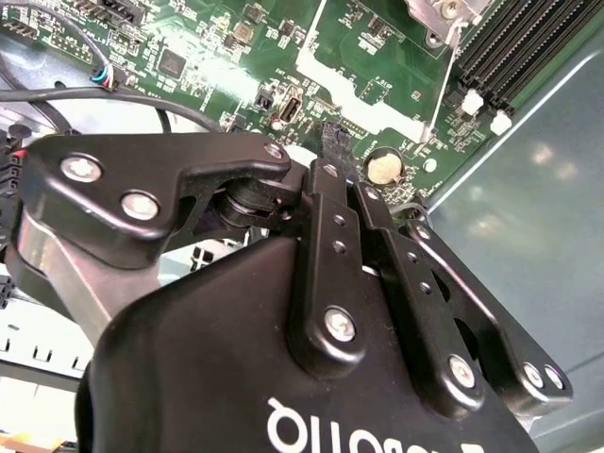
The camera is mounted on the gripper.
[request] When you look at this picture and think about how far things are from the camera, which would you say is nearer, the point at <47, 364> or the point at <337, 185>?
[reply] The point at <337, 185>
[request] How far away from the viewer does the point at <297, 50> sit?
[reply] About 7.0 inches
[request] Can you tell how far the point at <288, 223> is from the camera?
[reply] About 4.7 inches
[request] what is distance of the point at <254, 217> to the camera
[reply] About 4.7 inches
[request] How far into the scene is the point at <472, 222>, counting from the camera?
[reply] About 7.8 inches
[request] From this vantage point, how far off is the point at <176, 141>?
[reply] About 3.9 inches
